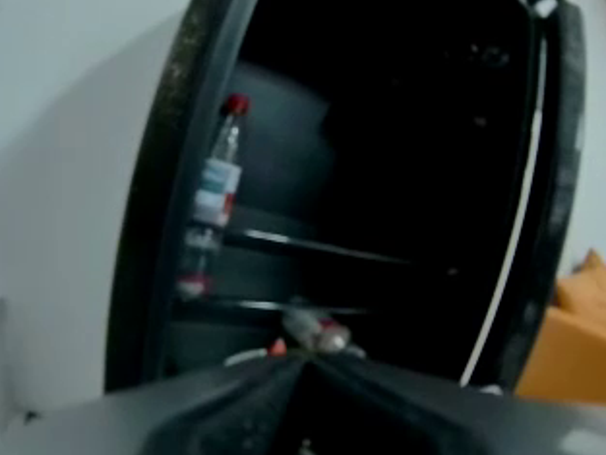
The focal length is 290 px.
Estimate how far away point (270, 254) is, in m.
0.50
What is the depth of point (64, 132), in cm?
39.9
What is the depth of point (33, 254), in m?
0.40
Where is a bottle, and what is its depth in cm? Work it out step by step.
Location: (221, 173)
Edges: (189, 299), (239, 96)
Apparent size = √((239 - 189)² + (299 - 96)²) = 209 px
Real size ≈ 30.9 cm
Depth = focal length · real size / apparent size = 290 · 30.9 / 209 = 42.9 cm
